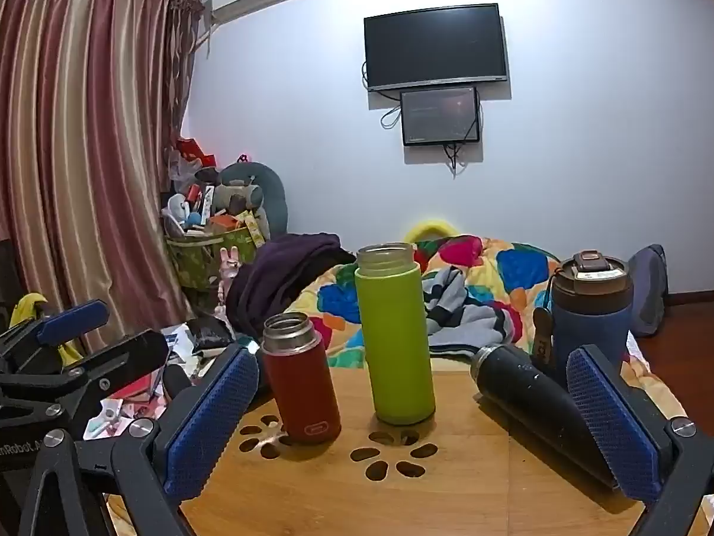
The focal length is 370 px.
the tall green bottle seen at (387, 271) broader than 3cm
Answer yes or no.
yes
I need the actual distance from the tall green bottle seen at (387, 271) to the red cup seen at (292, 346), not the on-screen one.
11cm
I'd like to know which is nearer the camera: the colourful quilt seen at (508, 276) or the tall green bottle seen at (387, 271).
the tall green bottle
